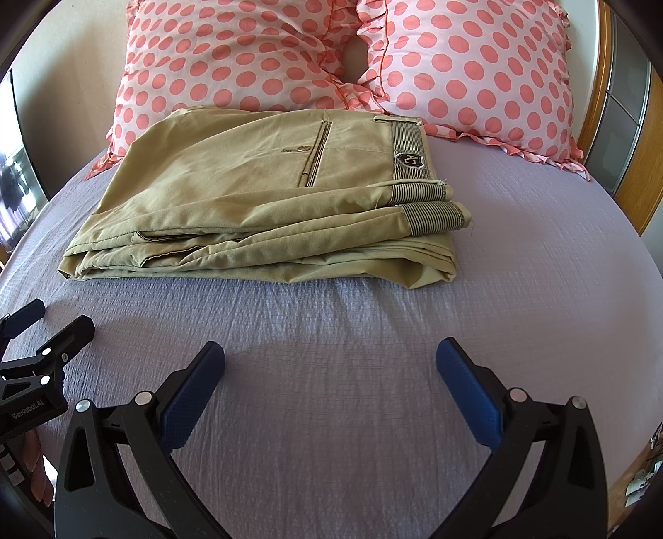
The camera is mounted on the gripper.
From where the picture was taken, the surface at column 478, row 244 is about 152 mm away.
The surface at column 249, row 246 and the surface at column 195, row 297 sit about 46 mm from each other.
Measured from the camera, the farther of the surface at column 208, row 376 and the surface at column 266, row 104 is the surface at column 266, row 104.
